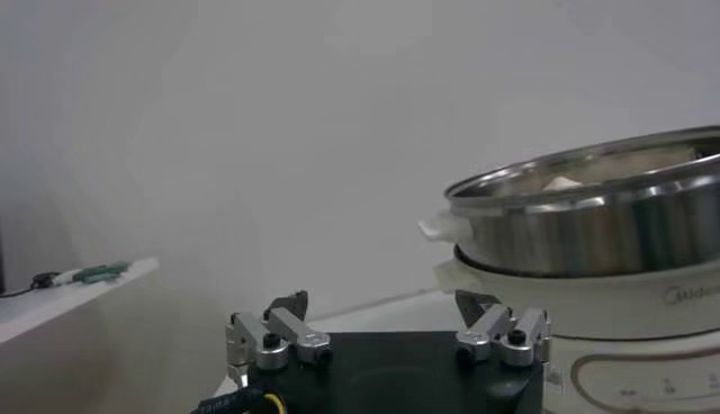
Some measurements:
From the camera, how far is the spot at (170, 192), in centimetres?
72.0 cm
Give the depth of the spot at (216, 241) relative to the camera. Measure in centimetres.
73.2 cm
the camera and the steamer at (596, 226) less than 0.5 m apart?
yep
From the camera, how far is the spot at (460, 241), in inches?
14.6 in
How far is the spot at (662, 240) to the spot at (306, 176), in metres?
0.556 m
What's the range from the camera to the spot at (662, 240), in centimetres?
27.1 cm
